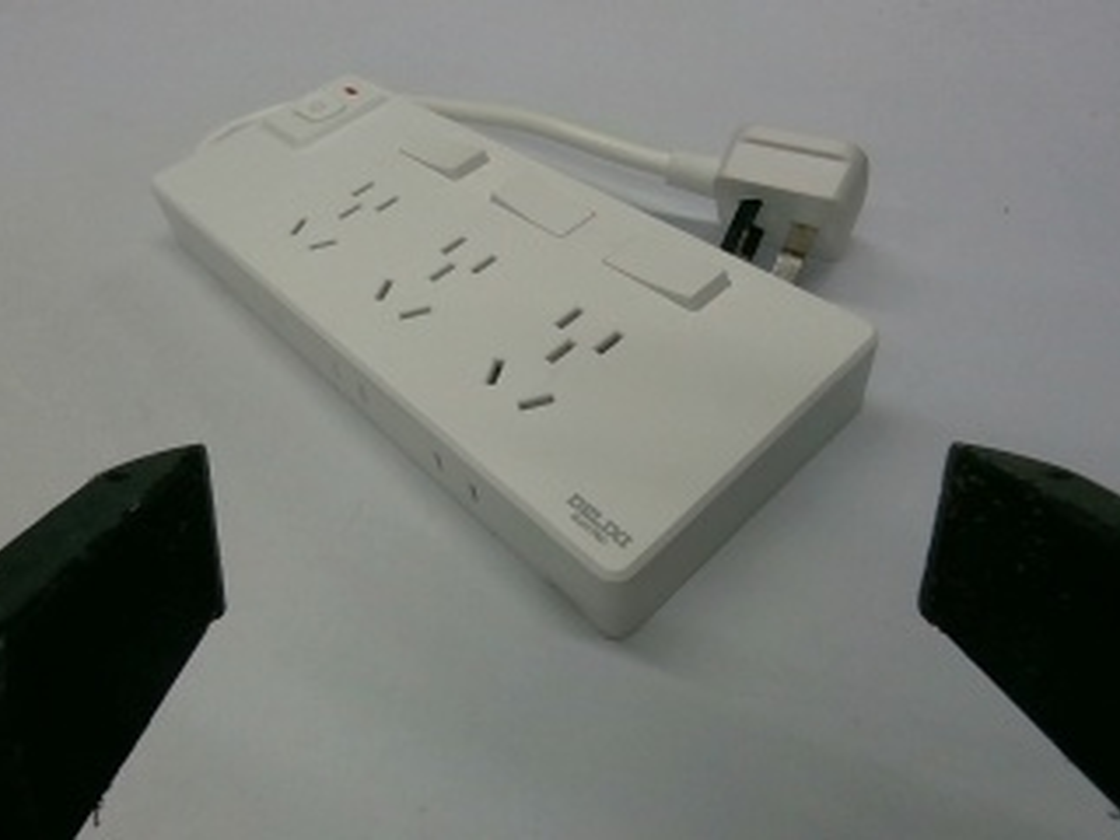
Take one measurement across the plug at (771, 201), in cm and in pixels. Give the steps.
Physical size: about 3.6 cm
Edge pixels: (717, 191), (854, 218)
Apparent size = sqrt((854 - 717)^2 + (218 - 191)^2) = 140 px
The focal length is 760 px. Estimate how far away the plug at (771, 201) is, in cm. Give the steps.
Depth = focal length * physical size / apparent size = 760 * 3.6 / 140 = 19.5 cm
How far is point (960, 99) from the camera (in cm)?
25.6
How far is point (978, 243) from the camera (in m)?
0.212
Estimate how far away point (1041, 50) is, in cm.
26.8
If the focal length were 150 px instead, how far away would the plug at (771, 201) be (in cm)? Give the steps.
Depth = focal length * physical size / apparent size = 150 * 3.6 / 140 = 3.9 cm
